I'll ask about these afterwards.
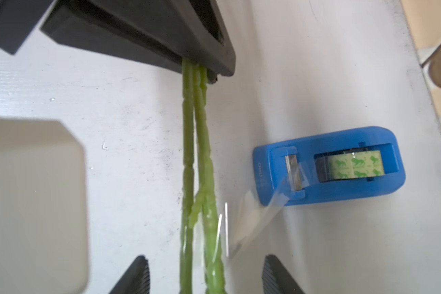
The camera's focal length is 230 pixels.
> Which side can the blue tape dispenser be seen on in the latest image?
right
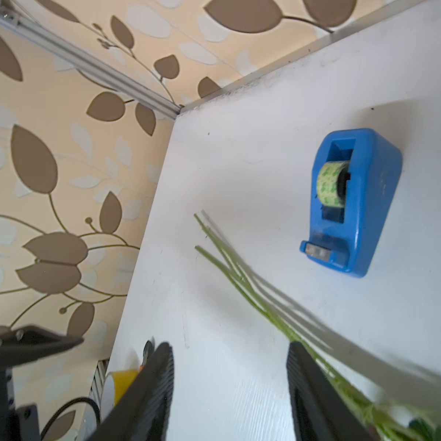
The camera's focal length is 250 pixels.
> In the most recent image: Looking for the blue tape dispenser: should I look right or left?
right
